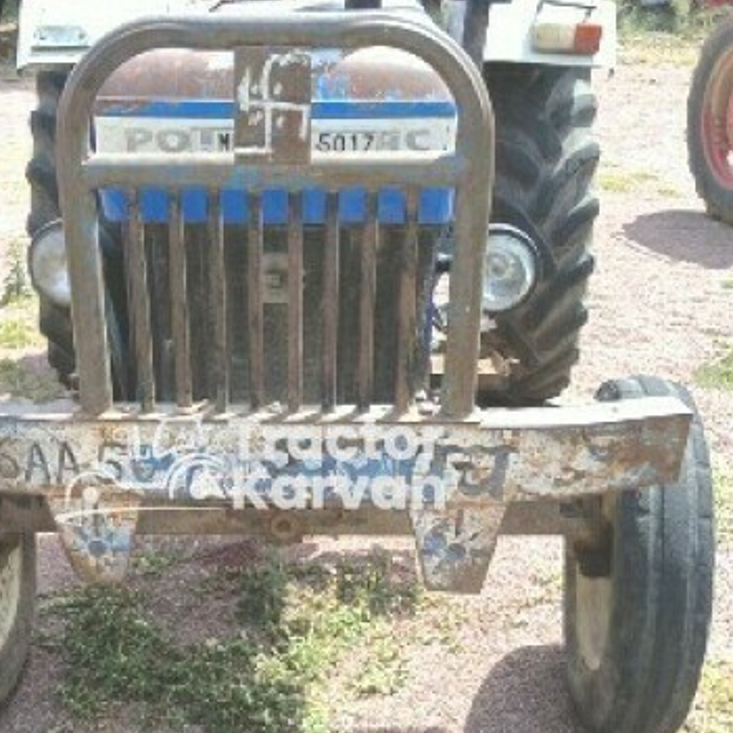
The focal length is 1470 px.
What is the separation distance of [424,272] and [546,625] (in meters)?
1.18

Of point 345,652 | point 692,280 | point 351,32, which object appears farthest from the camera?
point 692,280

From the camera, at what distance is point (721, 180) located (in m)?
8.27

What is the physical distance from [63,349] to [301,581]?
3.23ft

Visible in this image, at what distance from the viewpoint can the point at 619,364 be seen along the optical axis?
573cm

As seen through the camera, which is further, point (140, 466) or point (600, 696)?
point (600, 696)

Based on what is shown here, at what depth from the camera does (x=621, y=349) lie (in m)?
5.92

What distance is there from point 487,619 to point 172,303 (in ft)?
4.71

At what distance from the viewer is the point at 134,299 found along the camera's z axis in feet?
8.66

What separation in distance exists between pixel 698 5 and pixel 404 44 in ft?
58.1

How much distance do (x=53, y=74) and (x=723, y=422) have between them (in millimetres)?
2534

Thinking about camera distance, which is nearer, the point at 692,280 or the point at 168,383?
the point at 168,383

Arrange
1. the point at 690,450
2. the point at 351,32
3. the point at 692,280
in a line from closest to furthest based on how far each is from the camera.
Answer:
the point at 351,32 → the point at 690,450 → the point at 692,280

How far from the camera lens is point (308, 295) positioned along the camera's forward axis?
10.0ft

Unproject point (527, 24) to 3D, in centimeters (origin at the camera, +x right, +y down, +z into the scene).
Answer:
(44, -93, 416)

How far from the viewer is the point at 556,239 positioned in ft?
13.6

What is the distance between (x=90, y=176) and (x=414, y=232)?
23.4 inches

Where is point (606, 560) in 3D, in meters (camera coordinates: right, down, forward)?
(0.50, 0.41, 3.12)

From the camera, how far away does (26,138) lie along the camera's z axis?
440 inches

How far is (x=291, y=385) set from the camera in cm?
262

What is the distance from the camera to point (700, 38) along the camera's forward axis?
56.6 feet

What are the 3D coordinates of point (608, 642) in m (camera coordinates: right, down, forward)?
(0.49, 0.55, 2.97)

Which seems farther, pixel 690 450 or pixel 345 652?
pixel 345 652
